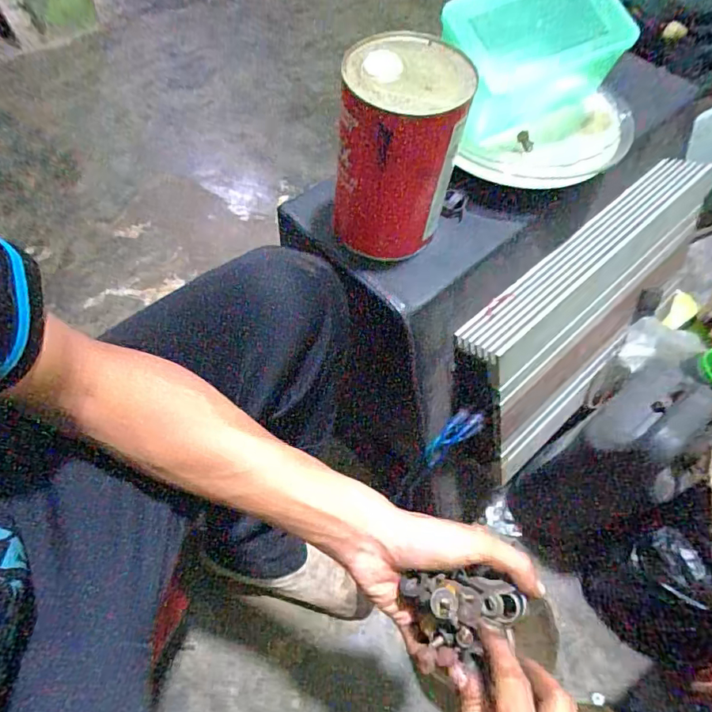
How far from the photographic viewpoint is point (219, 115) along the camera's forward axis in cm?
122.2

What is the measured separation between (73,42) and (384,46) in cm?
132.0

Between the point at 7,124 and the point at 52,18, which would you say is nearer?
the point at 7,124

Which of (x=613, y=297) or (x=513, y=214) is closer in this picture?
(x=513, y=214)

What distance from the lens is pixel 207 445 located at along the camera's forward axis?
335 millimetres

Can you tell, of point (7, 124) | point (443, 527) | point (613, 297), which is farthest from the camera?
point (7, 124)

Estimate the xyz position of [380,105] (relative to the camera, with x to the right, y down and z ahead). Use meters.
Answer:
(0.016, -0.171, 0.340)

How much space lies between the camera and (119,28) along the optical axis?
1331mm

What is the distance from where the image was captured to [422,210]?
0.437m

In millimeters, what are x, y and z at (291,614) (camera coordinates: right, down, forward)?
(-89, 352, 647)

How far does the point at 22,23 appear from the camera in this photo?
48.62 inches

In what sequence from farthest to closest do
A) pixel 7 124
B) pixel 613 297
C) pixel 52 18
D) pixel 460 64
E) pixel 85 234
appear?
1. pixel 52 18
2. pixel 7 124
3. pixel 85 234
4. pixel 613 297
5. pixel 460 64

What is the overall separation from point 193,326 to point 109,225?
705 millimetres

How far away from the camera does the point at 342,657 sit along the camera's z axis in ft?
2.063

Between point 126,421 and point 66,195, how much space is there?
3.051 feet

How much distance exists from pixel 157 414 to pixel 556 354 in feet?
1.370

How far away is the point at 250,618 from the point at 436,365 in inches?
17.10

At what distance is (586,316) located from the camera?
1.805 ft

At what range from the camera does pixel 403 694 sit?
603 mm

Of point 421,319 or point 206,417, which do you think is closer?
point 206,417

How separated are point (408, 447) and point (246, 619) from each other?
1.120 ft

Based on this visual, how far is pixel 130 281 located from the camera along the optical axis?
91.6 cm

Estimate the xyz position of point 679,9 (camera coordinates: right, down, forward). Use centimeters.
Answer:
(69.2, -74.5, 111.1)
